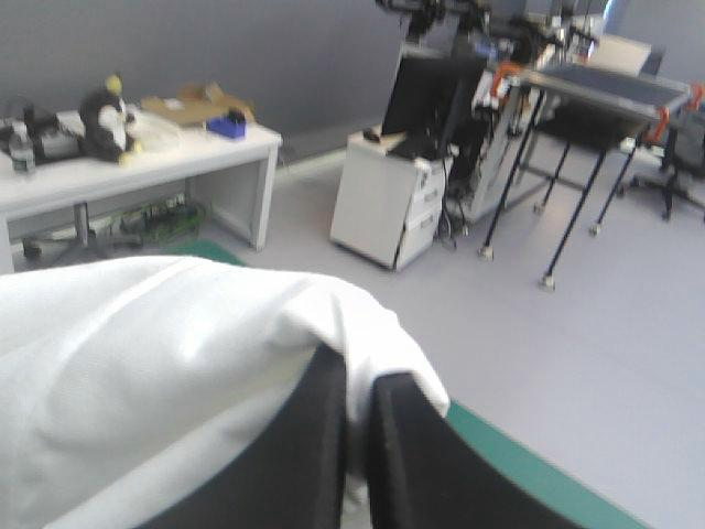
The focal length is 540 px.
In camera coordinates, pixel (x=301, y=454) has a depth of 7.6 cm.
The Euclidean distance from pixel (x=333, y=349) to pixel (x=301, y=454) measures 3.6 cm.
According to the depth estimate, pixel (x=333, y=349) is 11.1 cm from the camera.
